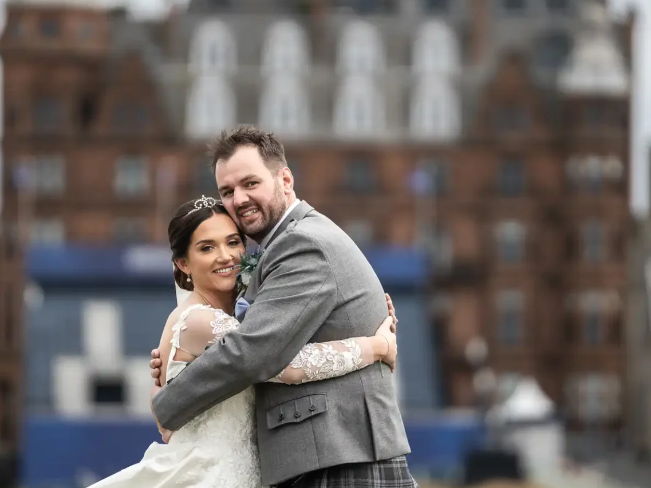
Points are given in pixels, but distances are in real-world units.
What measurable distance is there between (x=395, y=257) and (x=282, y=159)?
195 feet

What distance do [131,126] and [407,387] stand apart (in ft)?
63.2

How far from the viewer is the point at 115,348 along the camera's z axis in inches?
2543

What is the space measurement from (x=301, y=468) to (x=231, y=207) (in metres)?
1.05

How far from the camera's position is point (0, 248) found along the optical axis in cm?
7826

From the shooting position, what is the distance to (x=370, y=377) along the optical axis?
8328 millimetres

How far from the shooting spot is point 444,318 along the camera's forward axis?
79766mm

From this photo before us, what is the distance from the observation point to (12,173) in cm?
7830

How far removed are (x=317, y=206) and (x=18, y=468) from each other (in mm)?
19115

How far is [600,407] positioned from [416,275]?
14972 mm

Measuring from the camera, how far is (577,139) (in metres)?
79.8

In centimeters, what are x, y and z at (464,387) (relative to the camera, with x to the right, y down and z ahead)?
(492, 510, 7679)

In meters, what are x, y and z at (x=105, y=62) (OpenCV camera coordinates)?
(-8.13, -6.72, 79.61)

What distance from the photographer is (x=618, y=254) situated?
80.1 m

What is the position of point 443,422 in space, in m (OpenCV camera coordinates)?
(3.40, 5.14, 62.31)

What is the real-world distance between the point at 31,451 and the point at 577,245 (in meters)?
26.4

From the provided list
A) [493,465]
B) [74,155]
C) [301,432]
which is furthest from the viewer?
[74,155]

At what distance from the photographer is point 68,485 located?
60555 mm

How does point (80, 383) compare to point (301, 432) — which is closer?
point (301, 432)

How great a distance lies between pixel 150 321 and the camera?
65597mm

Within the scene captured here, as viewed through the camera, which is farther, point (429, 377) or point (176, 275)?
point (429, 377)

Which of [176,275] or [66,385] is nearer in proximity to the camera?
[176,275]

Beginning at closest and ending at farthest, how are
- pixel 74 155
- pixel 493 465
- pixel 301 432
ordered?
pixel 301 432 → pixel 493 465 → pixel 74 155
